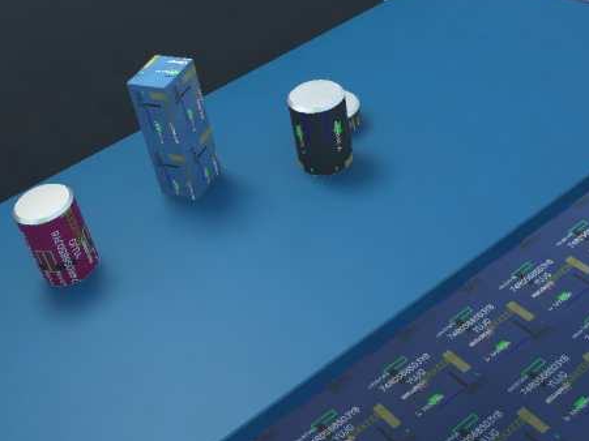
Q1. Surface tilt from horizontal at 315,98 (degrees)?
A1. 0°

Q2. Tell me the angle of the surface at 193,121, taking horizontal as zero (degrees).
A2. 90°

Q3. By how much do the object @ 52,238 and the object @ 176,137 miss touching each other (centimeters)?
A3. 12.7 centimetres

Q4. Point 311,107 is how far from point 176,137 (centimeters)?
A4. 17.4 centimetres

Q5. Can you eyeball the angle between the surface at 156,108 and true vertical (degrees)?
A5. 0°

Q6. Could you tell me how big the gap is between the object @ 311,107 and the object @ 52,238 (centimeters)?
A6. 29.1 centimetres

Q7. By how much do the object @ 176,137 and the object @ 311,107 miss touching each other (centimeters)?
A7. 11.0 centimetres

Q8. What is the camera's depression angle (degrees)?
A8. 41°

